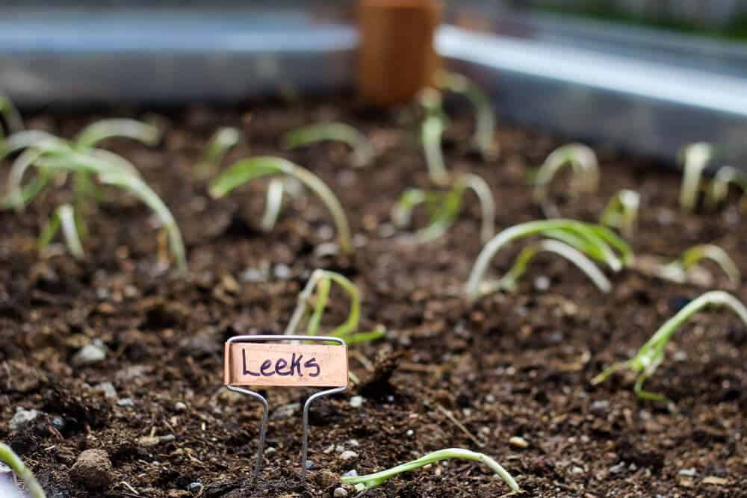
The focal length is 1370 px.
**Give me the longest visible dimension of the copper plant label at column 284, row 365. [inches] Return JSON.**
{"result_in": 2.3}

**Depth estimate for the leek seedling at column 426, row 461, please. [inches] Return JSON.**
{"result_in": 26.6}

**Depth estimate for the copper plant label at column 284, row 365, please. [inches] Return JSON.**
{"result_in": 26.1}

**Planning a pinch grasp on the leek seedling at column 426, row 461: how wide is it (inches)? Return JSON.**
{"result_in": 0.2}

